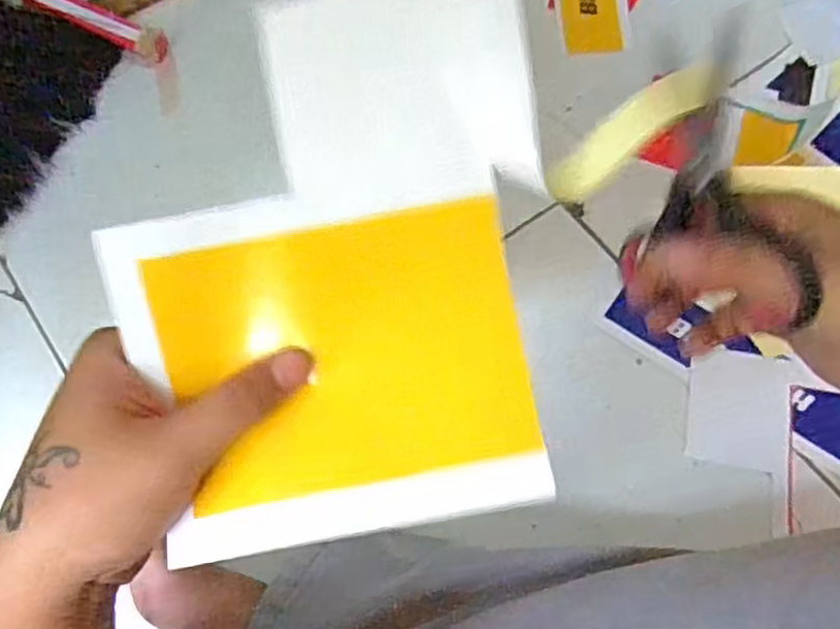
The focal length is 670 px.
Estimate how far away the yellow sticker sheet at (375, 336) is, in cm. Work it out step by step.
Edges: (123, 348), (509, 275)
Real span ≈ 13.4 cm
Apparent span = √((509 - 123)² + (348 - 275)²) = 393 px
Distance from the camera = focal length · real span / apparent span = 670 · 13.4 / 393 = 22.8 cm
